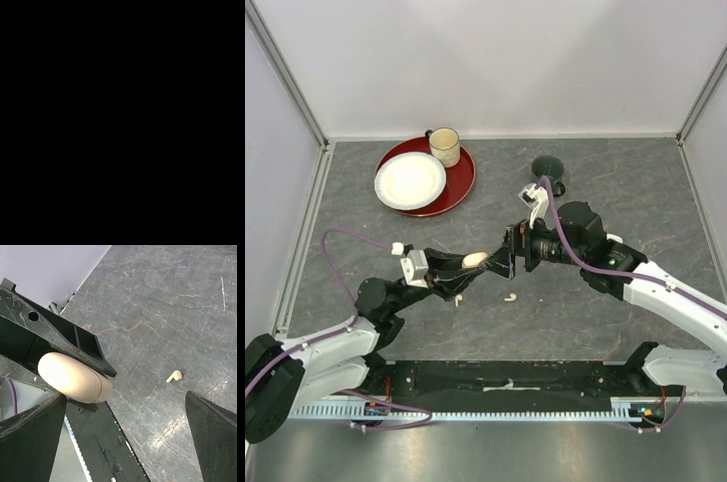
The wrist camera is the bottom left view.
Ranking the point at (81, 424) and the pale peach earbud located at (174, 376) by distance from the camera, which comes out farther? point at (81, 424)
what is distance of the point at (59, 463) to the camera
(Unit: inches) 19.6
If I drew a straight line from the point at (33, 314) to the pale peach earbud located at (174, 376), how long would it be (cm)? 26.1
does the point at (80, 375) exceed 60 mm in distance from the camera yes
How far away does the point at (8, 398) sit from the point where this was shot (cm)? 72.4
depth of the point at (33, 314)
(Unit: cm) 17.5
